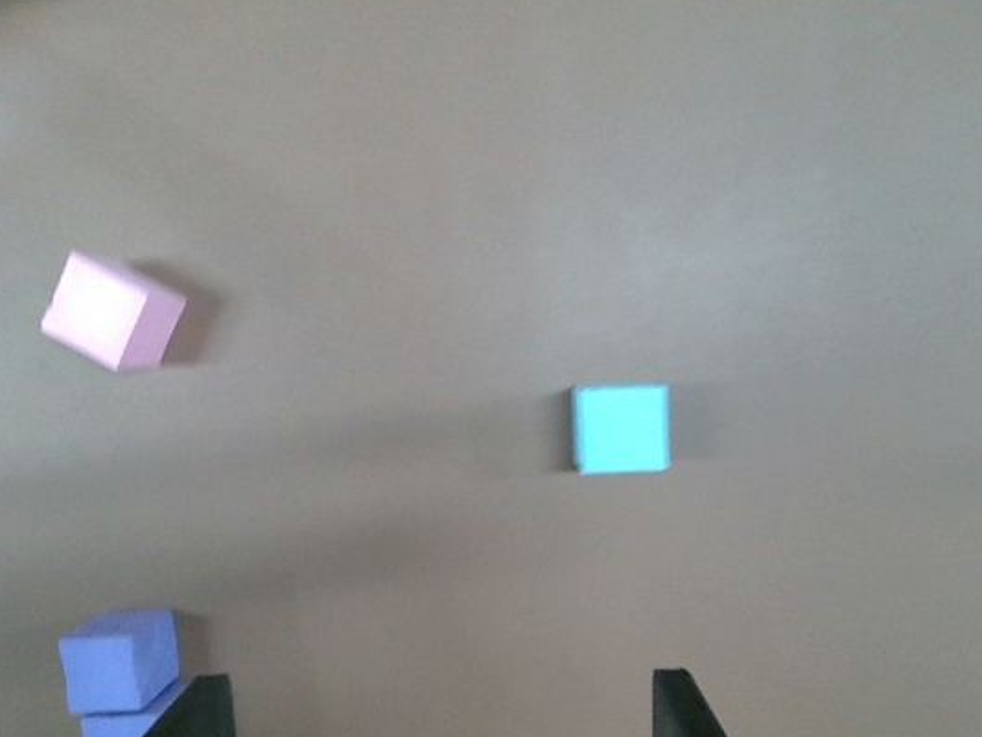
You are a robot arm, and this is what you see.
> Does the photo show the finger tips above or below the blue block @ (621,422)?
below
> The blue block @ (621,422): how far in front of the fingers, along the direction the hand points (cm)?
approx. 33.5 cm
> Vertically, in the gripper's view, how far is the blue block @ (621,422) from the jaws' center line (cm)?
up 2.0 cm
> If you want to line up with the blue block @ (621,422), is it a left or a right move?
right
